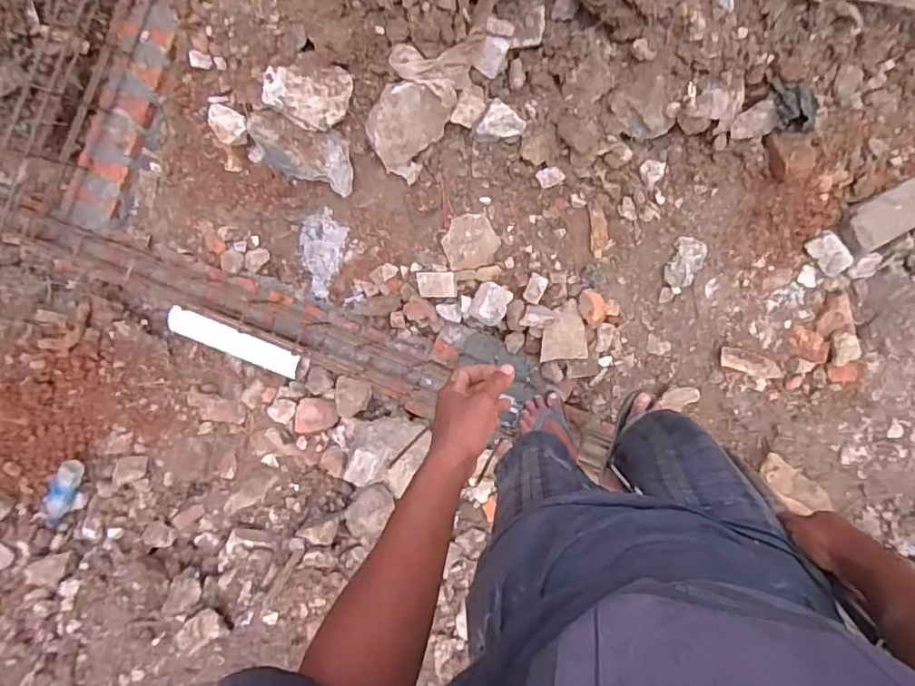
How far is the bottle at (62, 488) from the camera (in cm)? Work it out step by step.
Edge pixels: (75, 459), (49, 526)
True span ≈ 18.6 cm
Apparent span = √((75 − 49)² + (526 − 459)²) = 72 px
Focal length ≈ 550 px
Distance = focal length × true span ÷ apparent span = 550 × 18.6 ÷ 72 = 142.1 cm
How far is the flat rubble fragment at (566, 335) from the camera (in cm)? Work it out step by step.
Edge pixels: (569, 300), (569, 360)
True span ≈ 16.1 cm
Apparent span = 360 − 300 = 60 px
Distance = focal length × true span ÷ apparent span = 550 × 16.1 ÷ 60 = 147.6 cm
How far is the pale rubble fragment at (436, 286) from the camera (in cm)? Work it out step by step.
Edge pixels: (416, 285), (456, 284)
True span ≈ 11.1 cm
Apparent span = √((456 − 416)² + (285 − 284)²) = 40 px
Distance = focal length × true span ÷ apparent span = 550 × 11.1 ÷ 40 = 152.6 cm
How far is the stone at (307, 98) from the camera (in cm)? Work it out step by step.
Edge pixels: (261, 96), (351, 95)
True span ≈ 20.8 cm
Apparent span = √((351 − 261)² + (96 − 95)²) = 90 px
Distance = focal length × true span ÷ apparent span = 550 × 20.8 ÷ 90 = 127.1 cm
